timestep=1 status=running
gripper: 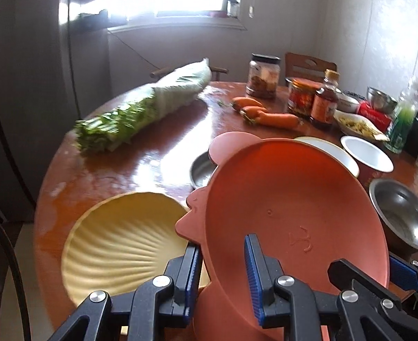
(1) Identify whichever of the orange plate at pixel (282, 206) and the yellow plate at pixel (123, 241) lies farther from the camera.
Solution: the yellow plate
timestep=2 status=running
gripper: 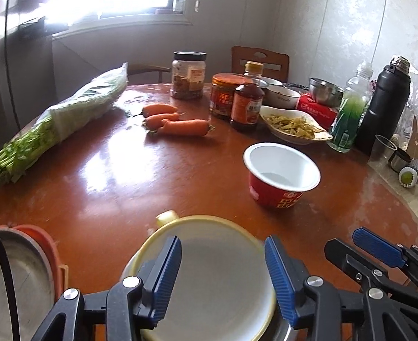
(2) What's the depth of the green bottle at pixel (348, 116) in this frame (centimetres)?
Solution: 39.9 centimeters
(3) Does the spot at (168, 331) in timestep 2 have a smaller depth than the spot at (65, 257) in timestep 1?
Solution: yes
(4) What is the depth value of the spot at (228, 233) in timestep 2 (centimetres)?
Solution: 16.7 centimeters
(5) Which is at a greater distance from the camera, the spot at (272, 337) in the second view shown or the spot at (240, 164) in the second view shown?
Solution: the spot at (240, 164) in the second view shown
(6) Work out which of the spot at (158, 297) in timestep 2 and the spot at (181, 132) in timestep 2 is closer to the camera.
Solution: the spot at (158, 297) in timestep 2
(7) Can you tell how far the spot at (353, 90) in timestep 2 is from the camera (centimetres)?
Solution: 37.2 centimeters
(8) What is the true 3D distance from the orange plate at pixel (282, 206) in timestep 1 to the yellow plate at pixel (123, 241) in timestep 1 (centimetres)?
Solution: 16.0 centimeters
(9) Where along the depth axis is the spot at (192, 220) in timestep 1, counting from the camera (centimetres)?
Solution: 11.6 centimeters
